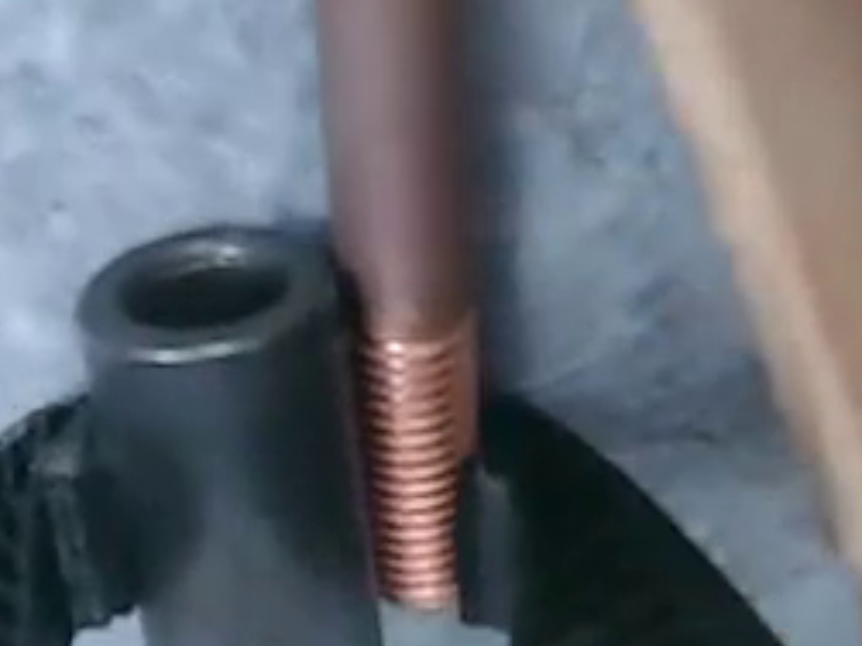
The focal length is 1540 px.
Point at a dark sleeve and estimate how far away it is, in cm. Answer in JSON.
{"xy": [224, 482], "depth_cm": 10.5}
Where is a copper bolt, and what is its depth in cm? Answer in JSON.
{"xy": [365, 18], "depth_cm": 10.0}
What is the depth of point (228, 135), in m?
0.112
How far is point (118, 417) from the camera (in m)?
0.105
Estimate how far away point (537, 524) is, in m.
0.107
